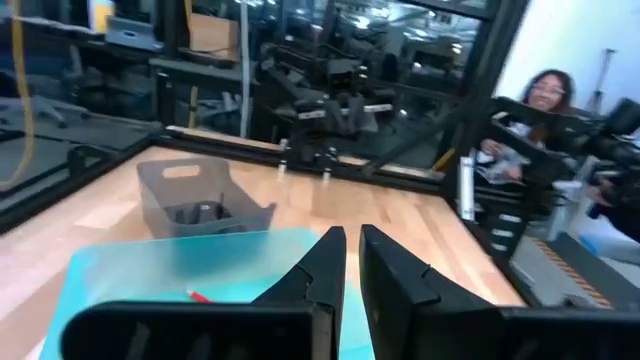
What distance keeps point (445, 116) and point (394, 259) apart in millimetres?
748

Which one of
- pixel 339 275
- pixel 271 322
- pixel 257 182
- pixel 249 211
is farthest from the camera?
pixel 257 182

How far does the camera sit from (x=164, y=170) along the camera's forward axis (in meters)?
0.506

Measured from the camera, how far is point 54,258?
0.386 metres

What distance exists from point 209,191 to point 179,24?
773 millimetres

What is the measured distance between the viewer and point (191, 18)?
1.121 metres

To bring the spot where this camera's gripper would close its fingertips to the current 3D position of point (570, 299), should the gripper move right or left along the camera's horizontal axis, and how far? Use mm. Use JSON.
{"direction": "right", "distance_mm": 317}

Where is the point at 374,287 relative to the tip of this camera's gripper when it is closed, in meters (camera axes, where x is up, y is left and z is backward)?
(-0.009, -0.004, 0.021)

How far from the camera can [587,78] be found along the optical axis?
2519mm

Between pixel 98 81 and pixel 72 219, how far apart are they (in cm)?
295.7

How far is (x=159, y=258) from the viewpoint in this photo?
352mm

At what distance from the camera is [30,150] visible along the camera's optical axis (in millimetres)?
2218

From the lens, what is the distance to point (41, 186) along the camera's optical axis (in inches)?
19.26

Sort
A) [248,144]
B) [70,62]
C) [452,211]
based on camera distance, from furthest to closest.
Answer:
[70,62] → [248,144] → [452,211]

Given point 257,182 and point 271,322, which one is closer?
point 271,322

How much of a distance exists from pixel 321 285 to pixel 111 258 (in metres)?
0.350

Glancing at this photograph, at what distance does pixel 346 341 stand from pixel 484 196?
630mm

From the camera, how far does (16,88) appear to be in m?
2.340

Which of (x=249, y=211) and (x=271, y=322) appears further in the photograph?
(x=249, y=211)

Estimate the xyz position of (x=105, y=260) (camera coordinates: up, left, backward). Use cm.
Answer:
(-7.9, 22.3, -32.9)

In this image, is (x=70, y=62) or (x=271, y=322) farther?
(x=70, y=62)

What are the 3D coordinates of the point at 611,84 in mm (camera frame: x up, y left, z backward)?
(766, -2236, -2483)

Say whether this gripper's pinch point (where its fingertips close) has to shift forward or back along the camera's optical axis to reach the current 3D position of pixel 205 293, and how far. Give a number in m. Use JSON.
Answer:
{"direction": "forward", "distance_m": 0.272}

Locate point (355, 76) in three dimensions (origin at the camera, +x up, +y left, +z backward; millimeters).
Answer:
(199, -60, -603)

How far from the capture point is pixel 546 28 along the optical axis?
2.470 meters

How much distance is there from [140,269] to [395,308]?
351 mm

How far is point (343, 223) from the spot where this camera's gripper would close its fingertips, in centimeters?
49.1
